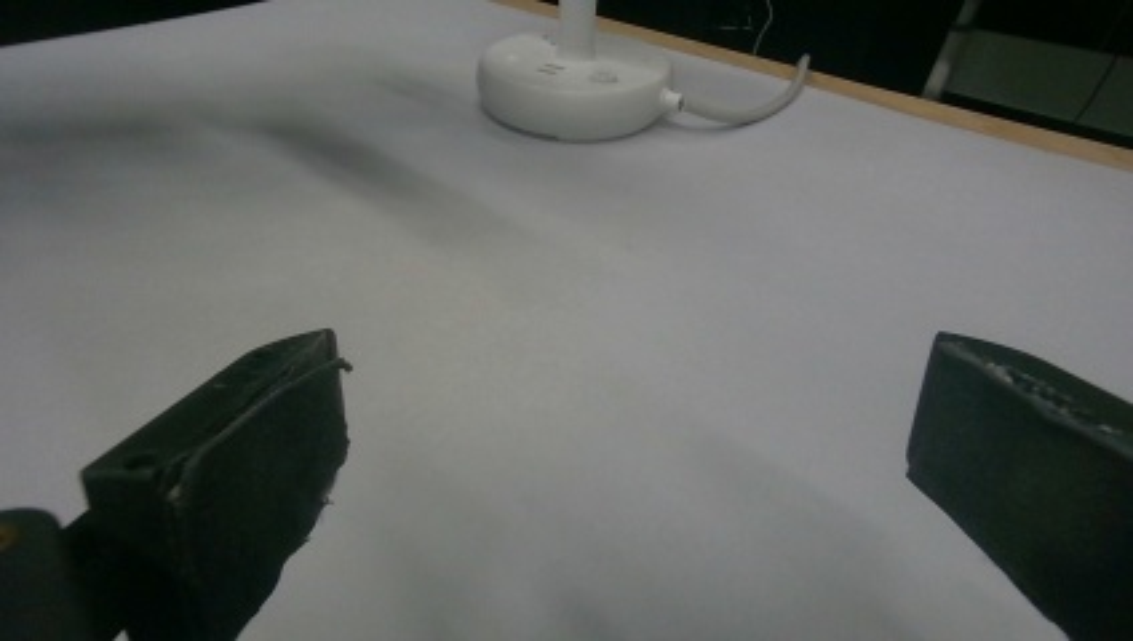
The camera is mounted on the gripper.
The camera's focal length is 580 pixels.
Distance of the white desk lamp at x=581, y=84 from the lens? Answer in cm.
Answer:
31.4
